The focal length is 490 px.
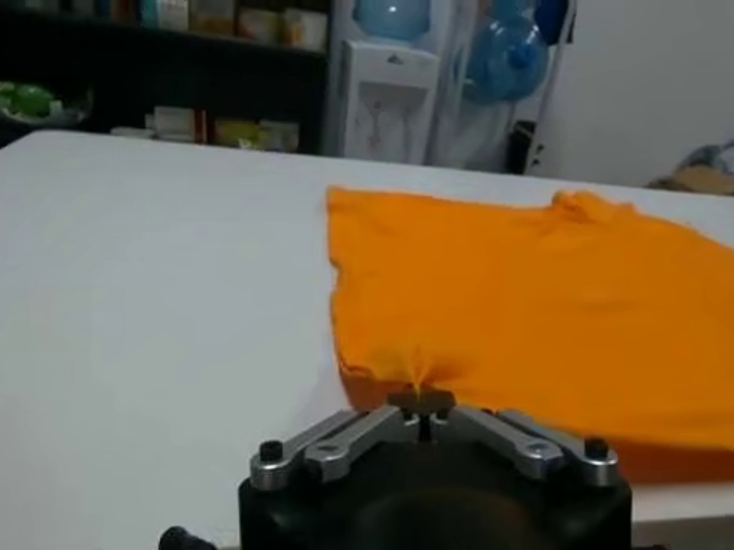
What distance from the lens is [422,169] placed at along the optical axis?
2.447 feet

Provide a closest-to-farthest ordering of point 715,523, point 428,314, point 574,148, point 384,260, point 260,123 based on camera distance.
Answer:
point 715,523, point 428,314, point 384,260, point 260,123, point 574,148

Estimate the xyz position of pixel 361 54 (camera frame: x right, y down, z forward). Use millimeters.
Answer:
(-16, -684, 1542)

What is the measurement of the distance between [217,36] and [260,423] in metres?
1.646

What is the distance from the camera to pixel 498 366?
1.137ft

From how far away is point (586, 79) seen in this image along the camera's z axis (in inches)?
80.27

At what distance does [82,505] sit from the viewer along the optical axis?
22.7 cm

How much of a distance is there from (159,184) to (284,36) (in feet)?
4.371

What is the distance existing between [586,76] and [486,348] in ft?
6.782

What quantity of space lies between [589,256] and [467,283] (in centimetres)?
18.4

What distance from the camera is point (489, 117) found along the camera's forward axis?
205.5 centimetres

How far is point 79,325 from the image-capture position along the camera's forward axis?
33.9 centimetres

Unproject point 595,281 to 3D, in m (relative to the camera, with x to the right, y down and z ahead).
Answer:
(0.230, 0.007, 0.484)

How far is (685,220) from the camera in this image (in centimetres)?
70.2

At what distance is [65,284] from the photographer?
0.379 meters

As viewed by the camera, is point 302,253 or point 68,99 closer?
point 302,253

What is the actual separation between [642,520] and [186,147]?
0.675 m

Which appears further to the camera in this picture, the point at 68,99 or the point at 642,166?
the point at 642,166

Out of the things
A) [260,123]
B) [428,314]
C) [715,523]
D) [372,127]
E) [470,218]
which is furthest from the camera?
[260,123]

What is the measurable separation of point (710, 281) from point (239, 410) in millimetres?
509

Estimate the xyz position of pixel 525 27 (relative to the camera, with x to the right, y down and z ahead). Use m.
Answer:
(0.533, -0.828, 1.633)

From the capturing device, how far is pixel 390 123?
168.8 cm

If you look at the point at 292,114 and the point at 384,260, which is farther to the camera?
the point at 292,114
